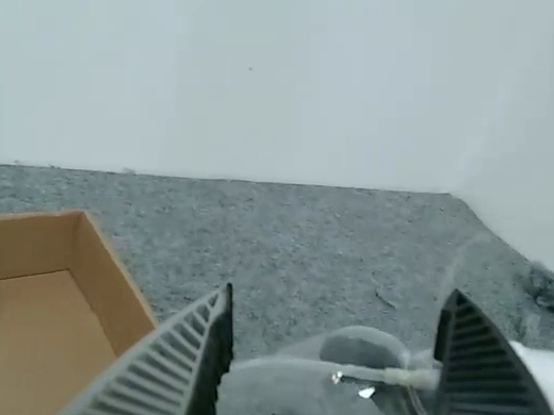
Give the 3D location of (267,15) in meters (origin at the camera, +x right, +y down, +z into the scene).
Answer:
(-0.010, -0.214, 0.547)

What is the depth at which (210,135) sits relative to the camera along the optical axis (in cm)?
60.9

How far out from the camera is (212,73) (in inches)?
22.16

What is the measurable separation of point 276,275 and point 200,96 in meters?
0.230

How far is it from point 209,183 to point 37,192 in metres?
0.196

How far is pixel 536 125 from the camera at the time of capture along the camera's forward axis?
0.731 metres

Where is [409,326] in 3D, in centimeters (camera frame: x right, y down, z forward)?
(14.1, 12.6, 50.4)

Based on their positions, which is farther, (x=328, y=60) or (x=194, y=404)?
(x=328, y=60)

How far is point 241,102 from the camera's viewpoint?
59.8 cm

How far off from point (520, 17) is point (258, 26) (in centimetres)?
39.7

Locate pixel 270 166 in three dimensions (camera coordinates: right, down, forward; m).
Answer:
(-0.010, -0.057, 0.672)

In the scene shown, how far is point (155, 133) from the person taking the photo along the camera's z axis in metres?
0.577

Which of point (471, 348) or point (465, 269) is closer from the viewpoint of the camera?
point (471, 348)

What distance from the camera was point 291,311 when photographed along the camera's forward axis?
1.539 feet

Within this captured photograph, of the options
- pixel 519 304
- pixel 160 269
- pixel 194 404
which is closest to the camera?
pixel 194 404

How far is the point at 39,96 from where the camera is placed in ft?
1.629

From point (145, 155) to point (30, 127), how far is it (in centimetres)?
12.5

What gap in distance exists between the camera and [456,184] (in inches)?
33.96

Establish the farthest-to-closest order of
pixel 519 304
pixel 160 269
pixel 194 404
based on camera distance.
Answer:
pixel 519 304 > pixel 160 269 > pixel 194 404

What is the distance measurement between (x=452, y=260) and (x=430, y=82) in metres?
0.257

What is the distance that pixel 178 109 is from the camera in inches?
22.51

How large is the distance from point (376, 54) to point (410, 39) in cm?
5.1
